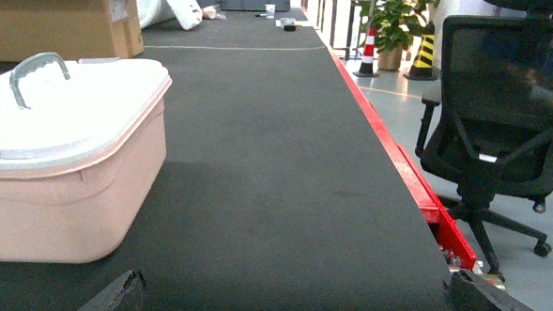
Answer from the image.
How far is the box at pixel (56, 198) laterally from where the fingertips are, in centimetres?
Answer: Left by 20.5 centimetres
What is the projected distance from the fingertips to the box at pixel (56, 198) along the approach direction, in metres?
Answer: 0.235 metres
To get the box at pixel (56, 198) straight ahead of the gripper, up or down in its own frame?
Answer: Down
